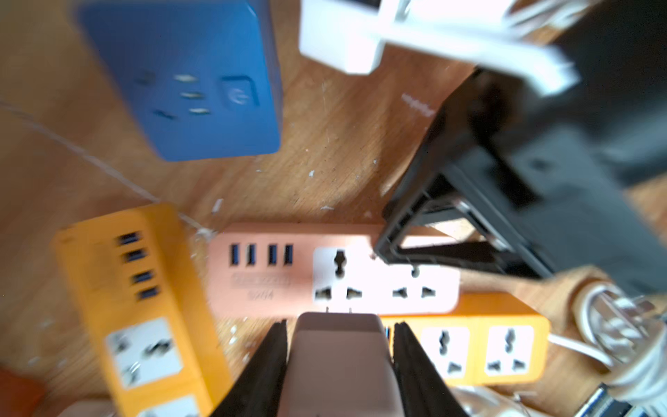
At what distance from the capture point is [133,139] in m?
0.148

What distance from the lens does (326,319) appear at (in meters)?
0.091

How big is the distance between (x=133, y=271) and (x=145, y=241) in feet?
0.057

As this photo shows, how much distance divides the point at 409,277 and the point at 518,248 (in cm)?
7.0

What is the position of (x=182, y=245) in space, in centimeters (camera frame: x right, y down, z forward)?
(-10.1, 2.7, 15.3)

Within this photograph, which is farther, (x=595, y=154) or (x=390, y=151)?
(x=390, y=151)

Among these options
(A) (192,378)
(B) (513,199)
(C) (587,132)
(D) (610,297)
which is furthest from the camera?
(D) (610,297)

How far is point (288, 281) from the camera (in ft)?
0.461

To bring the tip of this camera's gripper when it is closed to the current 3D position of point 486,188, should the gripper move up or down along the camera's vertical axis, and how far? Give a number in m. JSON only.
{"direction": "up", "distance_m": 0.055}

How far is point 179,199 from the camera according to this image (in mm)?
155

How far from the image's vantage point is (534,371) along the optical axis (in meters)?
0.170

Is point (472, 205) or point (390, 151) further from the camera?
point (390, 151)

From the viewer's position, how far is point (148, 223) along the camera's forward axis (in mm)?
130

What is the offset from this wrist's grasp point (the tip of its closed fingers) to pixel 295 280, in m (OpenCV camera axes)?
(-0.025, -0.006, 0.046)

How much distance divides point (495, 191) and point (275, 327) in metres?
0.093

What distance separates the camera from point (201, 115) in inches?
3.85

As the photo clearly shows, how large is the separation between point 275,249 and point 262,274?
1.6 centimetres

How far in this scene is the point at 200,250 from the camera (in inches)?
6.32

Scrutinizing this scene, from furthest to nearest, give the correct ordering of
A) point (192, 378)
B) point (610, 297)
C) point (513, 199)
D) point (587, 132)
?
point (610, 297) → point (192, 378) → point (513, 199) → point (587, 132)

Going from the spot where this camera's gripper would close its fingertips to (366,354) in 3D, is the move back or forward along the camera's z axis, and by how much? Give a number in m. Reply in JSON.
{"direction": "back", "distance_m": 0.017}

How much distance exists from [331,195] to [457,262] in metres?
0.088

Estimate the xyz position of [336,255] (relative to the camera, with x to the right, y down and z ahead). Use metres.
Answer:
(-0.001, 0.030, 0.143)

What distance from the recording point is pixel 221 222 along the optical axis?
0.526ft

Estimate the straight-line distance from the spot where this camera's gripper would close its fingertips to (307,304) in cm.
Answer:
5.2

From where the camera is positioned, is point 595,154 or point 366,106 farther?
point 366,106

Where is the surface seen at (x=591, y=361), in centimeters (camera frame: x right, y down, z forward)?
(23.4, 13.8, 21.4)
